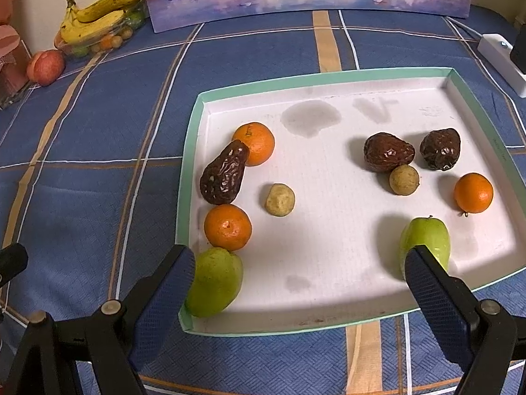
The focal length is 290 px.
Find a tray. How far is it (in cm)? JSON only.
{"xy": [318, 267], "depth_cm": 20.2}
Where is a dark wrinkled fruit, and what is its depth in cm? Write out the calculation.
Pixel: (220, 183)
Edges: (213, 204), (234, 140)
Size in the image = sqrt((234 - 213)^2 + (204 - 140)^2) = 67 px
Actual size ≈ 5.3 cm
Distance = focal length * actual size / size in the image = 290 * 5.3 / 67 = 22.9 cm
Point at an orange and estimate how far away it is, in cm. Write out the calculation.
Pixel: (228, 227)
Edges: (205, 219), (251, 234)
Size in the image = sqrt((251 - 205)^2 + (234 - 219)^2) = 48 px
Actual size ≈ 3.5 cm
Distance = focal length * actual size / size in the image = 290 * 3.5 / 48 = 21.1 cm
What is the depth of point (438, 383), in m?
0.142
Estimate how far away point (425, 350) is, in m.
0.159
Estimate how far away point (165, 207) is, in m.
0.239
